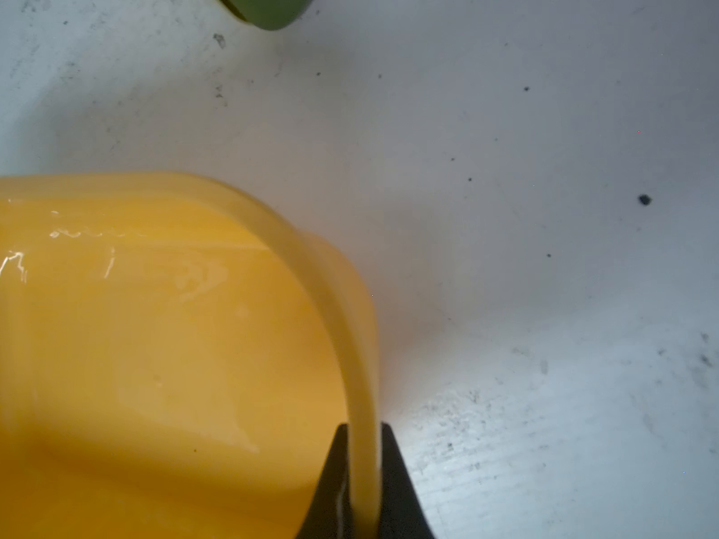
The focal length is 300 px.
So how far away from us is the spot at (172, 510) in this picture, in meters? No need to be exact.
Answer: The spot at (172, 510) sits about 0.15 meters away.
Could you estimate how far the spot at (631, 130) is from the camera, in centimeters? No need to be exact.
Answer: Somewhere near 11 centimeters.
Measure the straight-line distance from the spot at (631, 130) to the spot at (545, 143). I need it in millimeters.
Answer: About 27 millimeters.
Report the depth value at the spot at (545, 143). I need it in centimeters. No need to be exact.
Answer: Roughly 11 centimeters.
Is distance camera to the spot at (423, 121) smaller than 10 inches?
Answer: yep
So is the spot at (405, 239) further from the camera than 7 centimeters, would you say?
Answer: yep
